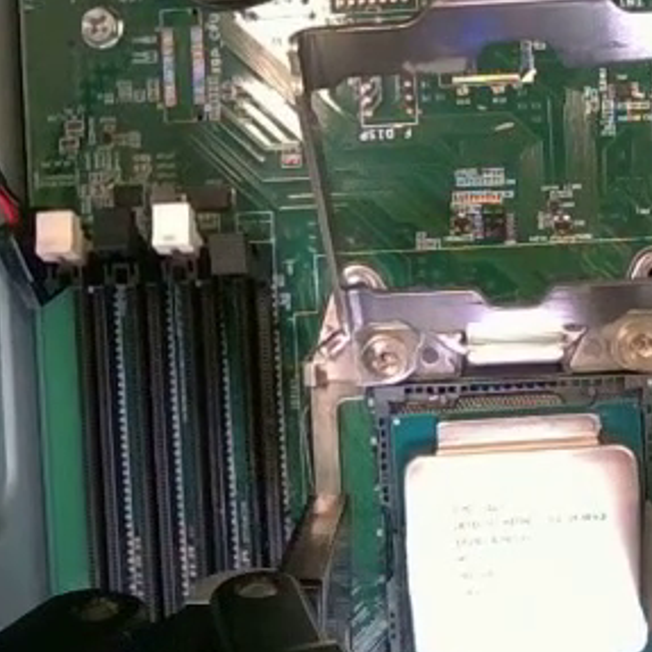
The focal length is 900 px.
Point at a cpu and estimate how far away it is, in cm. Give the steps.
Position in the image: (519, 553)
Endpoints: (398, 546), (639, 533)
Span in the image = sqrt((639 - 398)**2 + (546 - 533)**2) = 241 px
Real span ~ 4.2 cm
Depth = focal length * real span / span in the image = 900 * 4.2 / 241 = 15.7 cm
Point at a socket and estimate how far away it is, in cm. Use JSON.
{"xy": [387, 414], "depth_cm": 16.7}
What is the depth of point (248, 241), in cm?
15.3
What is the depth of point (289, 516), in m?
0.169
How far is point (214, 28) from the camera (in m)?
0.169
